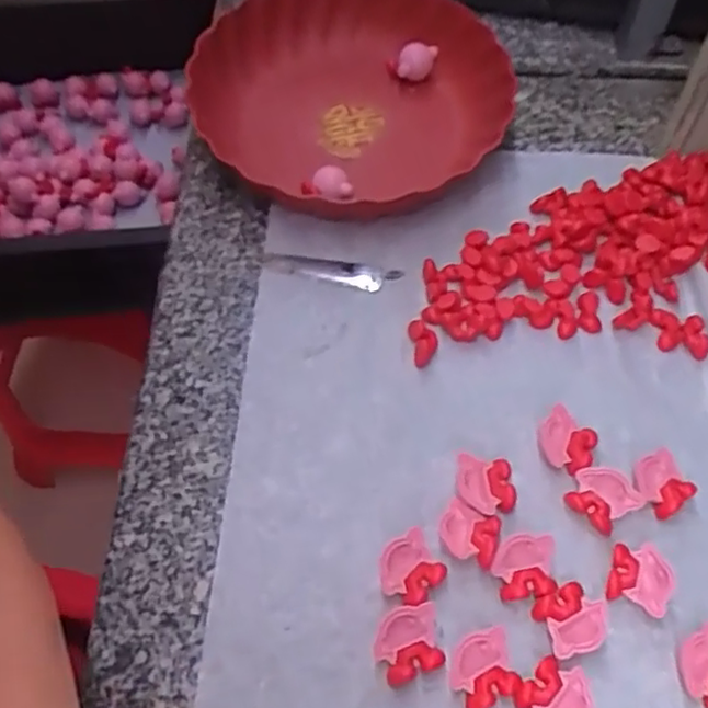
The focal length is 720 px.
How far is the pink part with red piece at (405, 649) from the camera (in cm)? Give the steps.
Opposite edges: (397, 606), (413, 678)
Actual size across the view ≈ 3.9 cm
Apparent size = √((413 - 397)² + (678 - 606)²) = 74 px
Distance = focal length × actual size / apparent size = 720 × 3.9 / 74 = 37.9 cm
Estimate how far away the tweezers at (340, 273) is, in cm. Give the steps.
Opposite edges: (262, 256), (394, 280)
Actual size across the view ≈ 9.6 cm
Apparent size = √((394 - 262)² + (280 - 256)²) = 134 px
Distance = focal length × actual size / apparent size = 720 × 9.6 / 134 = 51.6 cm
